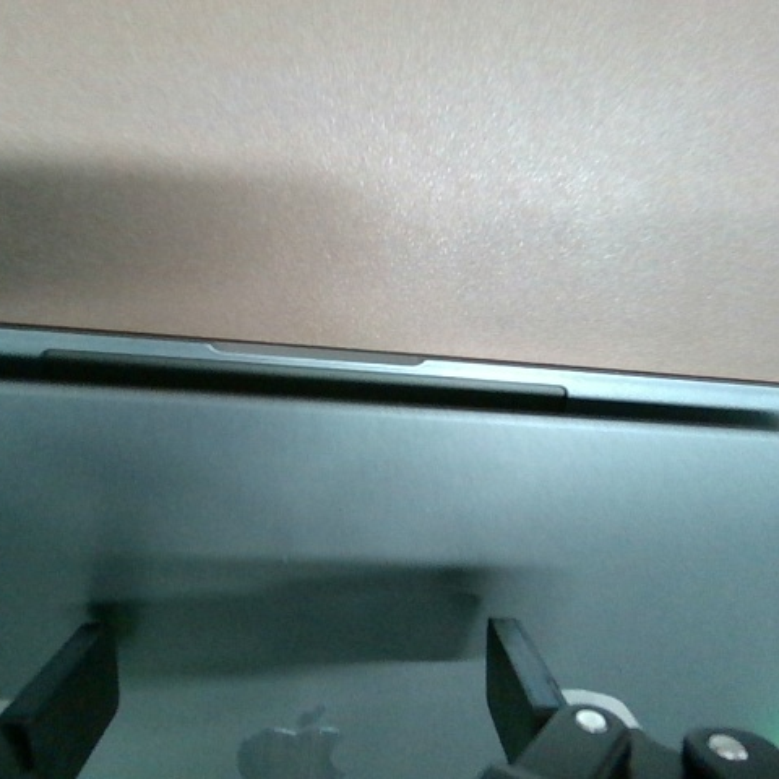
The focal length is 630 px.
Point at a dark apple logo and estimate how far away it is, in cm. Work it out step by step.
Pixel: (299, 752)
Endpoints: (241, 743), (336, 743)
Apparent size = 336 − 241 = 95 px
True size ≈ 2.6 cm
Depth = focal length × true size ÷ apparent size = 630 × 2.6 ÷ 95 = 17.2 cm
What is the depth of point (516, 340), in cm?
16.9
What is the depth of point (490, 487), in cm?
14.9
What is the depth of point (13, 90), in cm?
14.1
